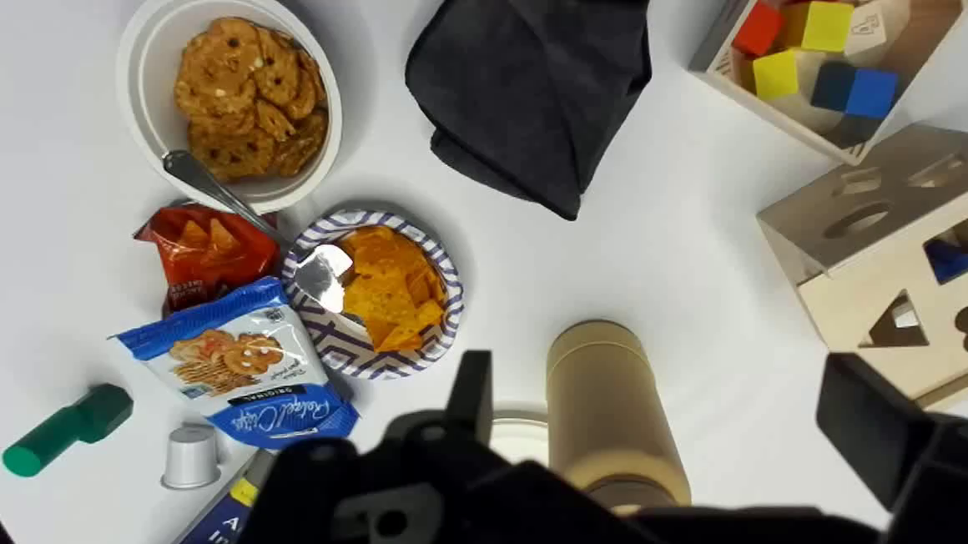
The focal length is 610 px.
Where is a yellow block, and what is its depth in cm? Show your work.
Location: (777, 80)
Edges: (754, 80), (797, 71)
Size in the image = sqrt((797 - 754)**2 + (80 - 71)**2) = 44 px
Real size ~ 3.0 cm
Distance from the camera = focal length * real size / size in the image = 610 * 3.0 / 44 = 41.6 cm
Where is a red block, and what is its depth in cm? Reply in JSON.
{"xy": [762, 26], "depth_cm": 42.8}
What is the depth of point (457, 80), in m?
0.438
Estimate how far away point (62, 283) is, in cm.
53.4
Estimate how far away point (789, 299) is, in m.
0.543
